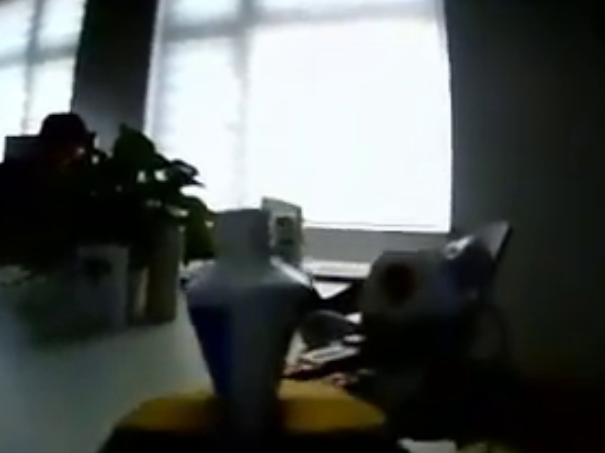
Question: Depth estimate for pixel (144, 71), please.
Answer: 290 cm

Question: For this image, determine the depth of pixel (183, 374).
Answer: 55 cm

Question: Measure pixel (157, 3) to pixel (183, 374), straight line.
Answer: 306 cm

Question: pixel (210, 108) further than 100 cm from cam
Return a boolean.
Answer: true

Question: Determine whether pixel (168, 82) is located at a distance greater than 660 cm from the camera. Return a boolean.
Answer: false

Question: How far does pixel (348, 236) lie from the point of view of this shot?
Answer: 259 cm

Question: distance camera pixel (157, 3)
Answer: 289 cm

